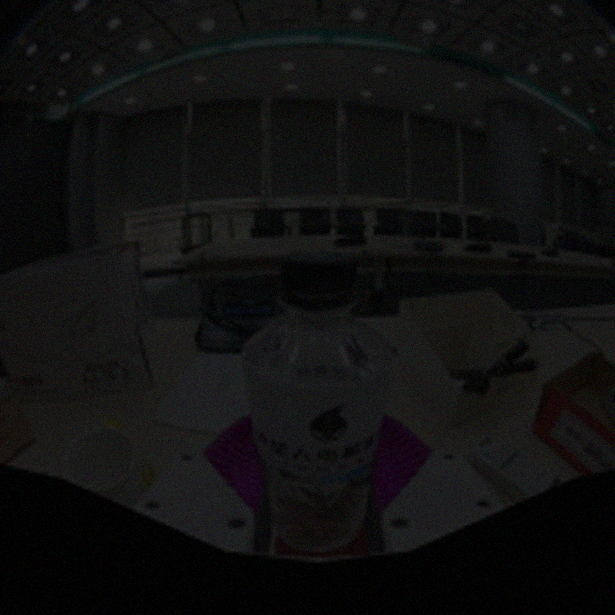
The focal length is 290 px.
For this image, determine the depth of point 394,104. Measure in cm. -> 414 centimeters
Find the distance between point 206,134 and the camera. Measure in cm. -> 412 centimeters
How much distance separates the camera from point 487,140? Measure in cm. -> 338 centimeters
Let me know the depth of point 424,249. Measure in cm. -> 168 centimeters
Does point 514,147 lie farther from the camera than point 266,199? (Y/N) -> N
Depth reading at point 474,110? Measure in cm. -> 363 centimeters
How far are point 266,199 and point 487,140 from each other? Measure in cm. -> 394 centimeters
